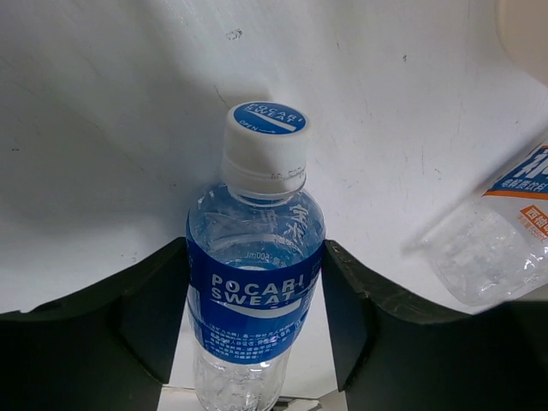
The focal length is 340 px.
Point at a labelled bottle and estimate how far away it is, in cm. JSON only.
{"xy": [255, 230], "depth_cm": 12.3}
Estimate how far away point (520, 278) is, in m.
0.251
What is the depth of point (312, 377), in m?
0.578
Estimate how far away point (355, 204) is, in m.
0.212
